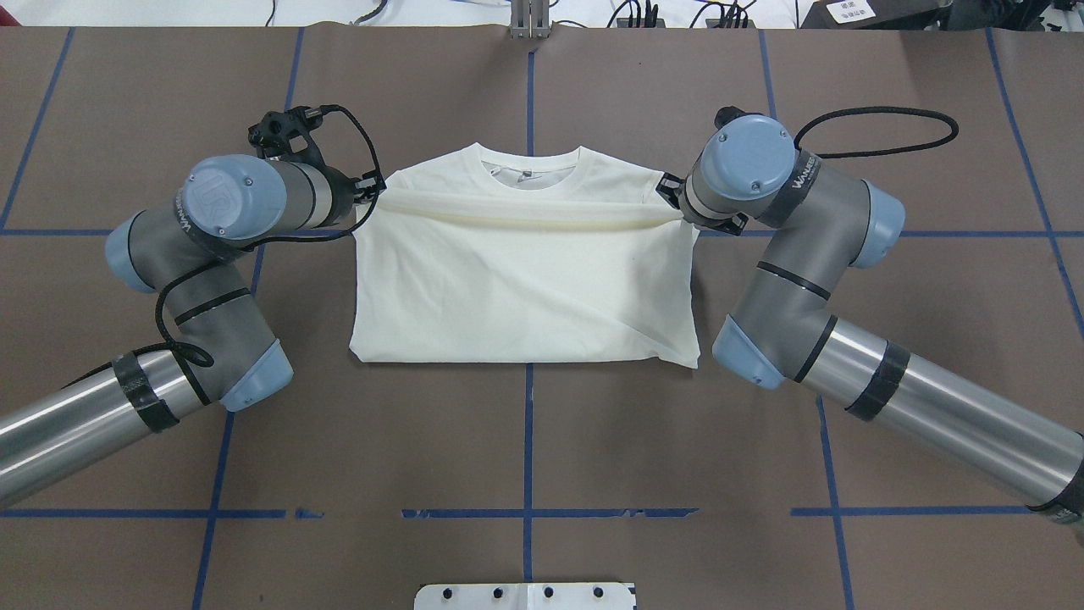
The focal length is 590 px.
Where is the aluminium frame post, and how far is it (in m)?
(529, 19), 0.992 m
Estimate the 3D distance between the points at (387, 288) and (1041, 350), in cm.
93.8
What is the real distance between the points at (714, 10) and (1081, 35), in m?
0.64
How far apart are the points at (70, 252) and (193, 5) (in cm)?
61.8
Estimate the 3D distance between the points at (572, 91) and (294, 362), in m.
0.61
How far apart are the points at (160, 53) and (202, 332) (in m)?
0.71
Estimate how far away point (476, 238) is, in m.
0.88
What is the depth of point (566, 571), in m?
0.73
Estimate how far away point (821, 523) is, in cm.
75.9
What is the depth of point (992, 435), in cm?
50.1
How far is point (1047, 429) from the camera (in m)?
0.50
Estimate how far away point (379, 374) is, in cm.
82.1
